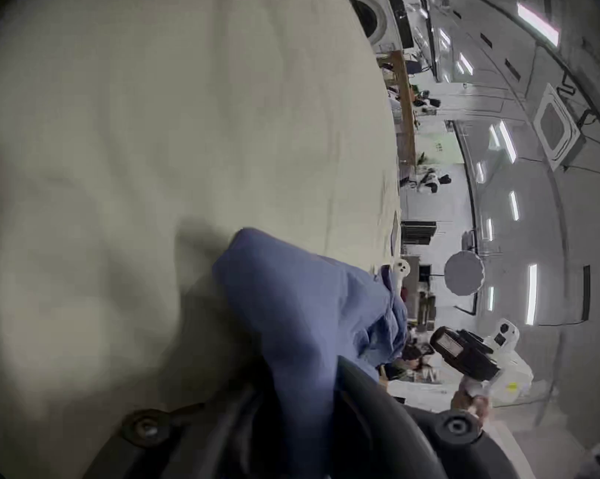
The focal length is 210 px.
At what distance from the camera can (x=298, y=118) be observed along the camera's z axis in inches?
4.83

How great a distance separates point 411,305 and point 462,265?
4.402 ft

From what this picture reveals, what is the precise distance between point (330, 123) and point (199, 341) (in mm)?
188

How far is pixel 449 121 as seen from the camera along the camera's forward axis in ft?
17.452

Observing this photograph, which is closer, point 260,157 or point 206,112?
point 206,112

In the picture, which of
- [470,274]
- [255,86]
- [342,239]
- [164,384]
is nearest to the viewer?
[164,384]

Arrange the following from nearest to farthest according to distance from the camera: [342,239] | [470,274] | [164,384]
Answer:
[164,384]
[342,239]
[470,274]

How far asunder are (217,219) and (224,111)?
44mm

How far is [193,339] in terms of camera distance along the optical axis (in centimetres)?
6.7

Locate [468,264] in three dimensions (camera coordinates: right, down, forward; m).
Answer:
(3.216, 0.438, 3.162)

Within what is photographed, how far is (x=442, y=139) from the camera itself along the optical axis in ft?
14.358

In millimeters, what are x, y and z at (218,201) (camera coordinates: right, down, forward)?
(-31, -14, 75)

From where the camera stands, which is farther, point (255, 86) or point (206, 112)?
point (255, 86)

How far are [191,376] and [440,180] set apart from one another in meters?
4.942

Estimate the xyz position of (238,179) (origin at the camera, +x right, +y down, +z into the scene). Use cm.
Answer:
(-2.5, -2.5, 8.2)

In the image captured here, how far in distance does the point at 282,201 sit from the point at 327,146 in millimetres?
88

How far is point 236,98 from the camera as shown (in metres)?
0.075

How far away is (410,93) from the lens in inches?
54.01

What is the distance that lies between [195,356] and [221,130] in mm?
89

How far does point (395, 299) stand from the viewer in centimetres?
35.1

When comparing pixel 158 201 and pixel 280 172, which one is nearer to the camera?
pixel 158 201

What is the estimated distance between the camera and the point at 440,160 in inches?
168.16

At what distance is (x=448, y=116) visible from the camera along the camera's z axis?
4992 millimetres
